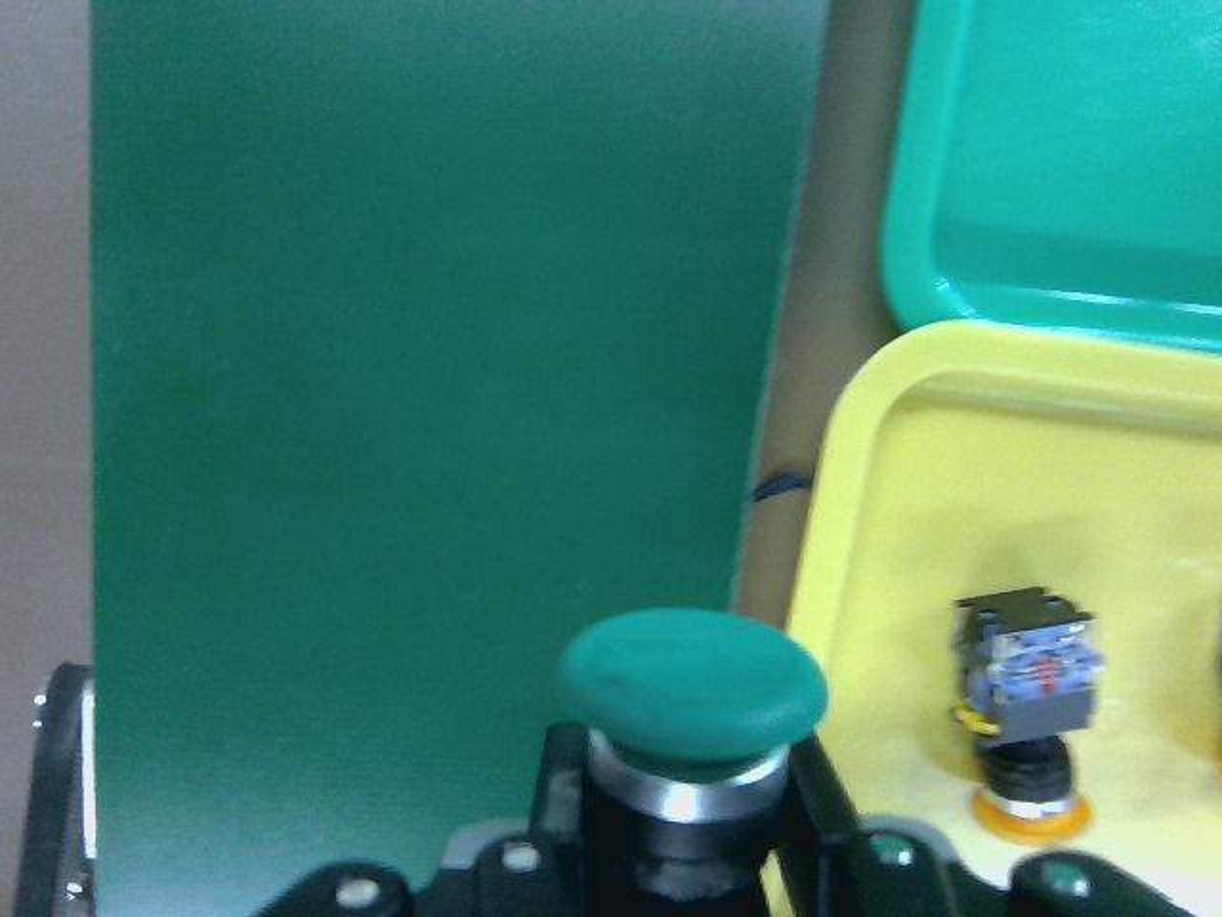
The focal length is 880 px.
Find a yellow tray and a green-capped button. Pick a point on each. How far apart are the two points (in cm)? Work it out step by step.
Yellow tray: at (999, 457), depth ≈ 29.0 cm
Green-capped button: at (684, 686), depth ≈ 13.0 cm
Offset in the image plane ≈ 11.9 cm
Depth offset = 29.0 − 13.0 = 16.0 cm
Total distance = √(offset in the image plane² + depth offset²) = √(11.9² + 16.0²) = 19.9 cm
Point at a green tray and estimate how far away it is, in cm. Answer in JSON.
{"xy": [1054, 201], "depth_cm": 27.4}
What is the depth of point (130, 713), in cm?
20.4
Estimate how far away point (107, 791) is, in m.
0.207
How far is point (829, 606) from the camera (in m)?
0.270
